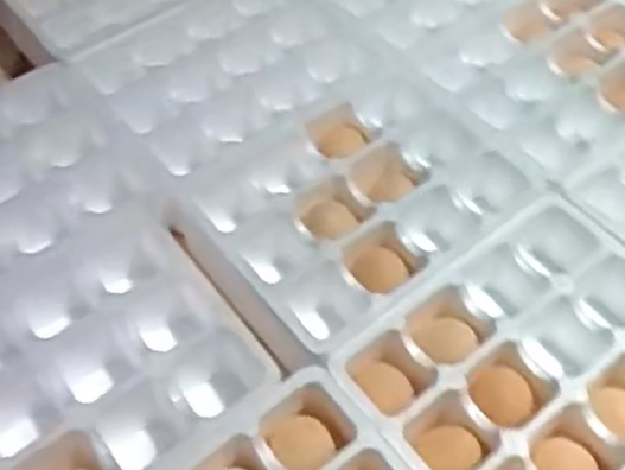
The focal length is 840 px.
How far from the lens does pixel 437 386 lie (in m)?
0.585

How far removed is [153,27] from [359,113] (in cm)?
21.7

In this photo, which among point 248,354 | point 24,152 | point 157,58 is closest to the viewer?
point 248,354

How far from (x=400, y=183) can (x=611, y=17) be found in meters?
0.290

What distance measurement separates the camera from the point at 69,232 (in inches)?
25.74

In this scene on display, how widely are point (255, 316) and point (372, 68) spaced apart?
0.272 m

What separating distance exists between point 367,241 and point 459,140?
0.435 ft

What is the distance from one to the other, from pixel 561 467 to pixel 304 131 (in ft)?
1.069

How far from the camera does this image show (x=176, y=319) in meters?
0.617

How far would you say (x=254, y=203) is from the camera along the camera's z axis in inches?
26.80

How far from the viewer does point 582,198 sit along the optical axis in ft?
2.239

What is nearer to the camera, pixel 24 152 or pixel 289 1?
pixel 24 152

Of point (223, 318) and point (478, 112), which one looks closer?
point (223, 318)

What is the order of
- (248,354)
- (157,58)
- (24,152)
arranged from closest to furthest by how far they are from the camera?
(248,354), (24,152), (157,58)

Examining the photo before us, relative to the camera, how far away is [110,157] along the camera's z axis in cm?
69.4

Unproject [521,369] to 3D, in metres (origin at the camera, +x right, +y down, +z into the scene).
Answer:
(0.147, 0.093, 0.606)

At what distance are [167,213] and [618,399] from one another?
1.184 ft

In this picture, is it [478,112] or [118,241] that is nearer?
[118,241]

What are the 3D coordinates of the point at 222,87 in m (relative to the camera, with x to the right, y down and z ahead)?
(-0.081, -0.133, 0.745)

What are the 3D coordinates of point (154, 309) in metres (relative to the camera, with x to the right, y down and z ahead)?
(-0.114, 0.052, 0.619)

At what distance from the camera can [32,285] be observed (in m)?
0.630

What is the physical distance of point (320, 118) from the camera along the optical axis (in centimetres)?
72.8

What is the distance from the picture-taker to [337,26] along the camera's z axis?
79.4 centimetres
